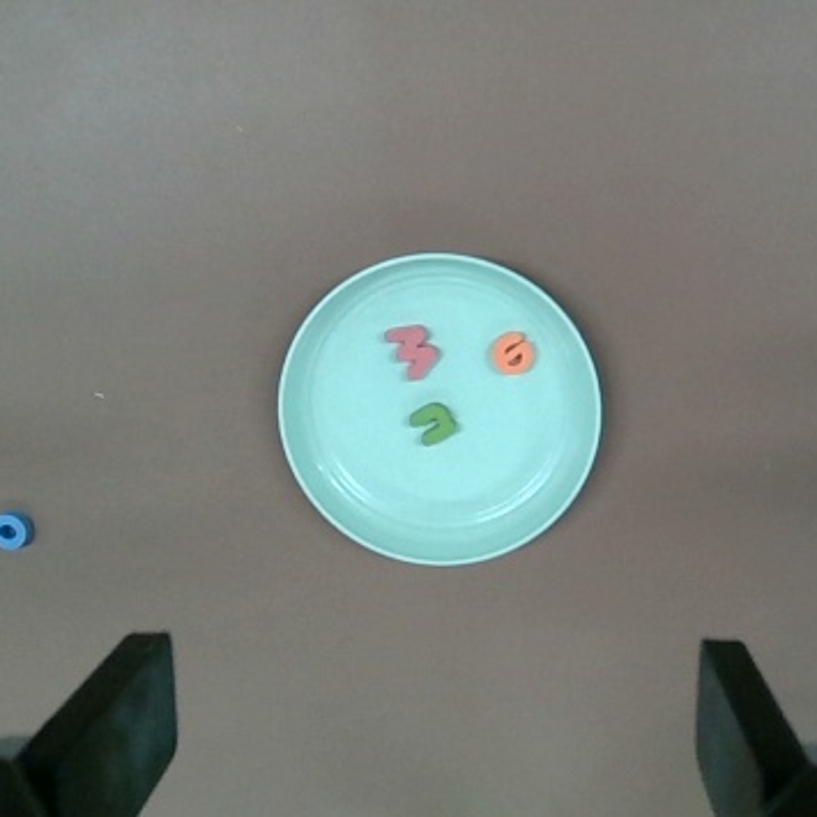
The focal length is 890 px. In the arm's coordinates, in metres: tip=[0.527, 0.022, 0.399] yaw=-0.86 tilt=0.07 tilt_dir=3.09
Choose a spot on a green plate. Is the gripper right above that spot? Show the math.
Green plate: pixel (362, 472)
Where the gripper would land: (508, 326)
Error right in the picture ≈ -0.096 m
Error up in the picture ≈ -0.096 m
Picture right, in the arm's axes = (cos(yaw), sin(yaw)) = (cos(-0.86), sin(-0.86)) = (0.652, -0.758)
Picture up, in the arm's axes = (-sin(yaw), cos(yaw)) = (0.758, 0.652)
Move = error right * picture right + error up * picture up = -0.096 * (0.652, -0.758) + (-0.096) * (0.758, 0.652) = (-0.135, 0.010) m
New position = tip + move = (0.527, 0.022) + (-0.135, 0.010) = (0.392, 0.032) m
Length of the move = sqrt((-0.135)^2 + 0.010^2) = 0.135 m
Lined up (within 0.02 m)? 0.135 >= 0.02, so no
